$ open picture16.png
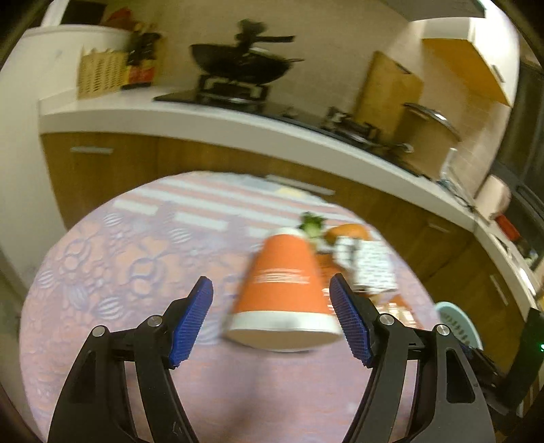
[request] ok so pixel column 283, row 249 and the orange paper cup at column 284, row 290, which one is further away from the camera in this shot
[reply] That would be pixel column 283, row 249.
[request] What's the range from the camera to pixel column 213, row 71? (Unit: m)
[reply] It's about 0.438 m away.
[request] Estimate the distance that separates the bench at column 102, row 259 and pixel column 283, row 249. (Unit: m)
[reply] Straight line: 0.200 m.
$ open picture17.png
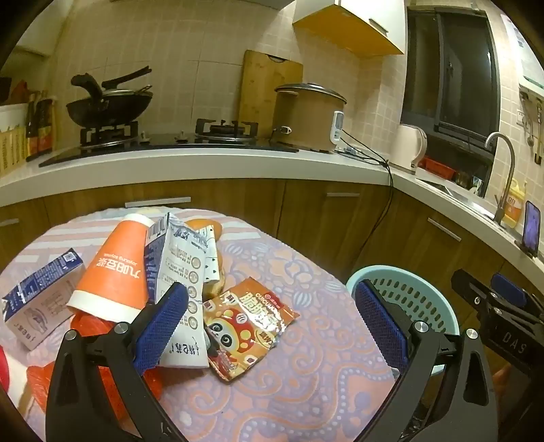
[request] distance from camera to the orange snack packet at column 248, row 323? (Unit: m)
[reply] It's 0.189 m away.
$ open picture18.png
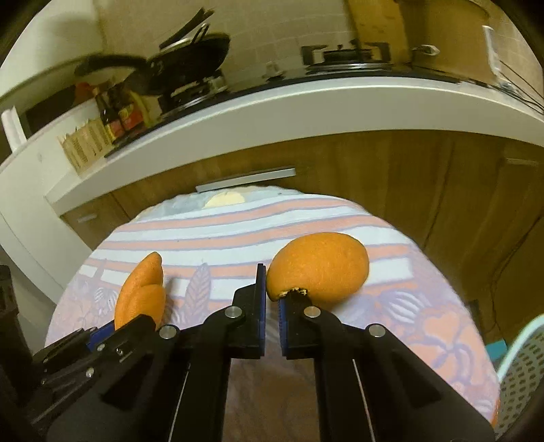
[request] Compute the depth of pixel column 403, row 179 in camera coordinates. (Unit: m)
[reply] About 0.239 m from the camera.
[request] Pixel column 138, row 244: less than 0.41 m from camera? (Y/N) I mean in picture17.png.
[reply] Y
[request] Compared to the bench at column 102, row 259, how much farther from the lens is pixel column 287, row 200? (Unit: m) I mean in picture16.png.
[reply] 0.190 m, approximately.
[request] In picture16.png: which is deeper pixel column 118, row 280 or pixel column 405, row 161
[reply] Pixel column 405, row 161 is deeper.
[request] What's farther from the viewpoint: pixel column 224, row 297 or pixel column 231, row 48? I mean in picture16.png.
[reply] The more distant is pixel column 231, row 48.
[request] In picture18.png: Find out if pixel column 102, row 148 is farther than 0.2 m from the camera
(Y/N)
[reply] Y
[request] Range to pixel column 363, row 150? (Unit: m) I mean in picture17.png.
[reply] About 1.115 m.
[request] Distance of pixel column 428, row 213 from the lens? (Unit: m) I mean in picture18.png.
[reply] 0.268 m or so.
